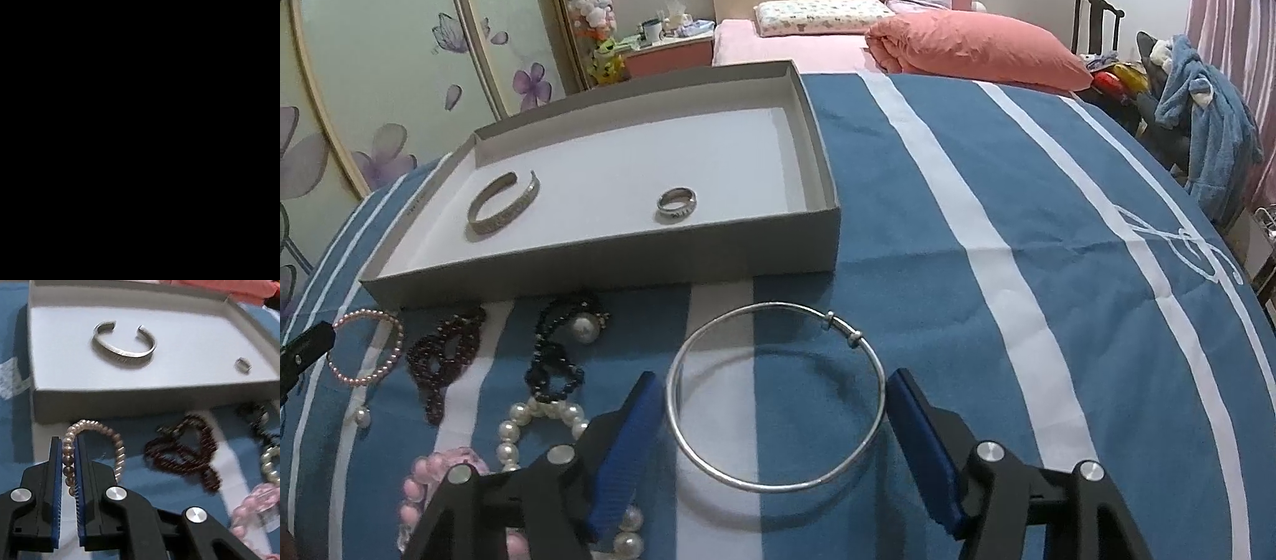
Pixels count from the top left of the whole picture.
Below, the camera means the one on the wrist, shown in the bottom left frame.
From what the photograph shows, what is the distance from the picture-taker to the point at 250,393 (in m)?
0.243

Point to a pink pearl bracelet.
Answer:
(102, 442)

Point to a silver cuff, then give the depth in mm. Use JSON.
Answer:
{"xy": [125, 344], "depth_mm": 268}

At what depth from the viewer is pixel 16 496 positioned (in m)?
0.070

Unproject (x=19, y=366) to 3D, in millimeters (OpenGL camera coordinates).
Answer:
(-107, 47, -208)

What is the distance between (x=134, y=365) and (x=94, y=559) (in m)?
0.178

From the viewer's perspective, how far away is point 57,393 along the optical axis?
159mm

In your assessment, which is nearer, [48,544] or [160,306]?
[48,544]

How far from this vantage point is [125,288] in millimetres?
322

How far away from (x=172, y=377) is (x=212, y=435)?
7.3cm

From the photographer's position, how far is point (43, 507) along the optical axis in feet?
0.232

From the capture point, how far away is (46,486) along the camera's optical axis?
0.079 m

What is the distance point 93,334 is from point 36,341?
61 millimetres

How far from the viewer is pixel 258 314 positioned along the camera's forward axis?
0.482 metres

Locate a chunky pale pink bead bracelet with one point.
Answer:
[273,513]

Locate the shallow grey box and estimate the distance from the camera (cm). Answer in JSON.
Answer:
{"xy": [173, 396], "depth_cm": 19.9}

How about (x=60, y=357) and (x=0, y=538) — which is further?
(x=60, y=357)

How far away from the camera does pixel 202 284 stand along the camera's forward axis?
44.75 inches

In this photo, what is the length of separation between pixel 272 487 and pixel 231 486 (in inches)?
1.58

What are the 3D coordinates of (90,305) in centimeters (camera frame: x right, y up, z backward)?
(-5.9, 14.7, -30.5)

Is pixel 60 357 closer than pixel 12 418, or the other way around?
pixel 12 418
